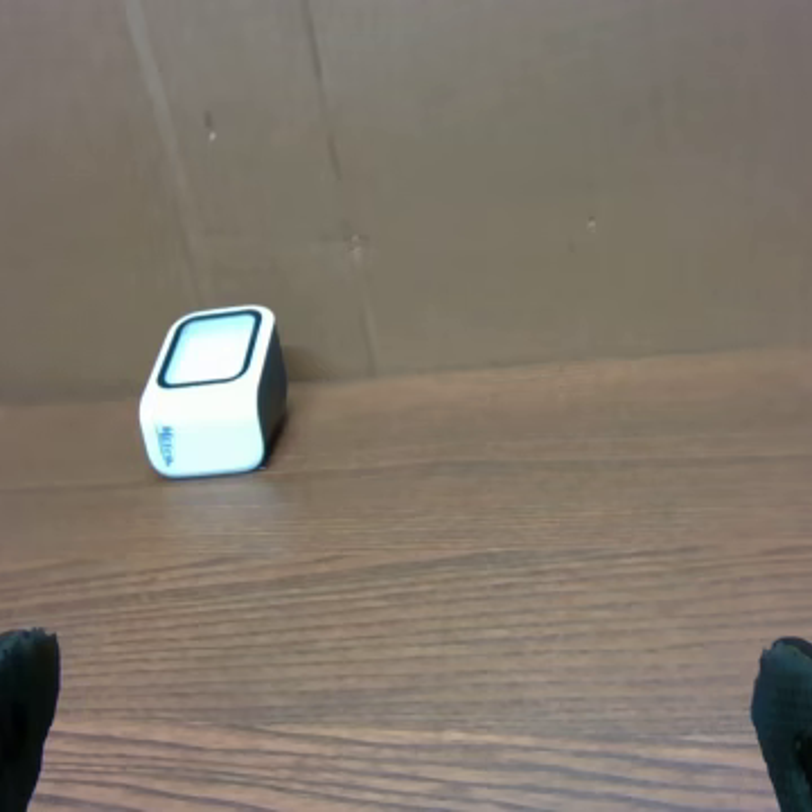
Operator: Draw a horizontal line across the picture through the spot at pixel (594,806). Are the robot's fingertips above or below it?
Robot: above
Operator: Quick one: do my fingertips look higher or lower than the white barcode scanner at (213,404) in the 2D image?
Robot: lower
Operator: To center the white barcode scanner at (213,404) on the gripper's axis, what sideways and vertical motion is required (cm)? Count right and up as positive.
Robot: [-13.9, -14.1]
